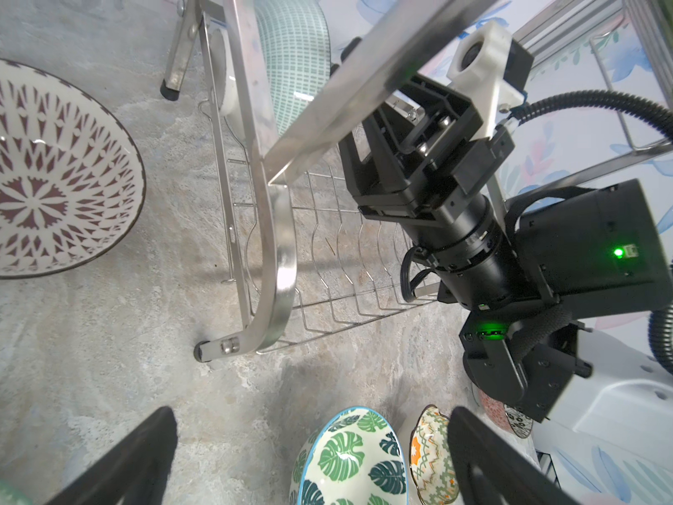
Input: Would you say the leaf-print bowl at pixel (x=348, y=467) is farther from the viewer than the brown lattice bowl at pixel (x=31, y=172), or closer to the viewer?
1: farther
2: closer
Output: 1: farther
Input: If the gripper moves to the left, does it get farther from the brown lattice bowl at pixel (x=31, y=172)?
1: No
2: Yes
Output: 1: No
Input: Should the gripper move to the right or to the left in order to pull away from the leaf-print bowl at pixel (x=348, y=467)?
1: left
2: right
Output: 1: left
Input: Considering only up and down in the image, which one takes the gripper toward the brown lattice bowl at pixel (x=31, y=172)?
1: down
2: up
Output: 2: up
